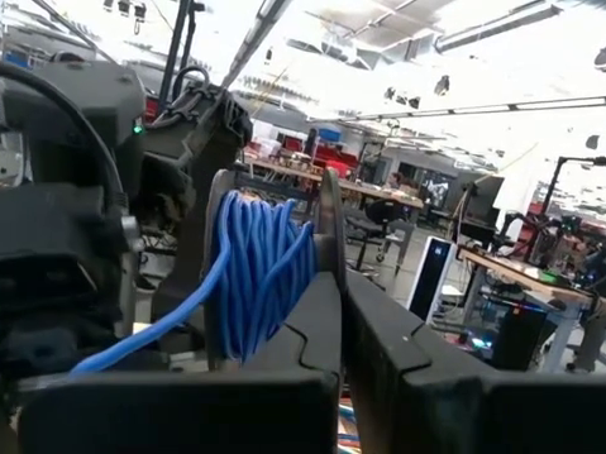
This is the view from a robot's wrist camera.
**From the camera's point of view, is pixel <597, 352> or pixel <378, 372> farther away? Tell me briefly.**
Pixel <597, 352> is farther.

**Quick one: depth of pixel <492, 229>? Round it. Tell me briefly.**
Approximately 3.4 meters.

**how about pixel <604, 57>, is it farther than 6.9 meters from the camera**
no

